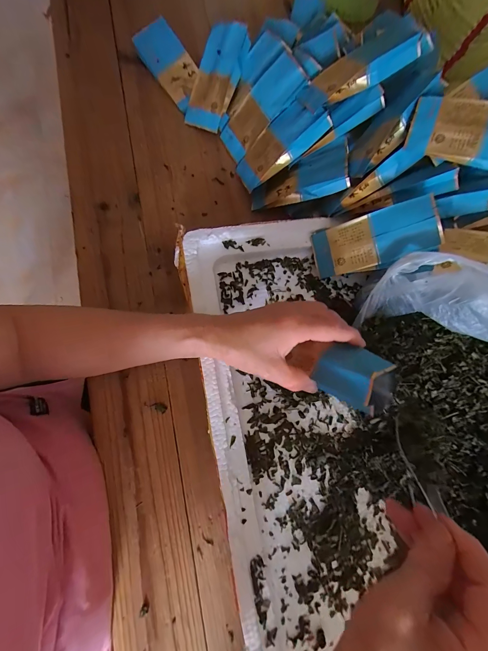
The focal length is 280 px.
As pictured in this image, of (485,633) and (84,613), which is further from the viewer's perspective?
(84,613)

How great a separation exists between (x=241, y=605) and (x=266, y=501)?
0.270 feet

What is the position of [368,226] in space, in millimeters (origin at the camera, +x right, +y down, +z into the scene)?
(140, -111, 315)

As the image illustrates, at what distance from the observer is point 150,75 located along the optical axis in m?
0.416

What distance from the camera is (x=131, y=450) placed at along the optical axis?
307 mm

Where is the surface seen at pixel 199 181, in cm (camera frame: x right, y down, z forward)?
(-6.3, -20.4, 39.9)

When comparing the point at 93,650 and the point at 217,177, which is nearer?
the point at 93,650

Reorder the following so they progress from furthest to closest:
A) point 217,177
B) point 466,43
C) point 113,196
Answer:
point 466,43
point 217,177
point 113,196

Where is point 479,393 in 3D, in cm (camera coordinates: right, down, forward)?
(22.9, 6.7, 27.4)

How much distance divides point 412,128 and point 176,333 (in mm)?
327

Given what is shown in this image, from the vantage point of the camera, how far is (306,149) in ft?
1.202

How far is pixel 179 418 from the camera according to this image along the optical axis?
32.1 centimetres

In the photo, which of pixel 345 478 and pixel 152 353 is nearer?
pixel 152 353

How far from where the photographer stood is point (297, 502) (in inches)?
11.78

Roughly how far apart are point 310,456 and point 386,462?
0.269ft

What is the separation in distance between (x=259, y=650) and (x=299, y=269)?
14.93 inches

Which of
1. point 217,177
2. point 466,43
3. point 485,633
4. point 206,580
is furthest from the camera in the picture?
point 466,43

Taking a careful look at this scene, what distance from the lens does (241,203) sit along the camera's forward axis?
401 millimetres

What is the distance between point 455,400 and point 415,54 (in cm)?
38.4

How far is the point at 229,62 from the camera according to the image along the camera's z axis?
0.404 meters

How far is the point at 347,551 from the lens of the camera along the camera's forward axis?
29.2cm

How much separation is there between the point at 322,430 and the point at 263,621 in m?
0.177

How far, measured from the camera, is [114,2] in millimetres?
616
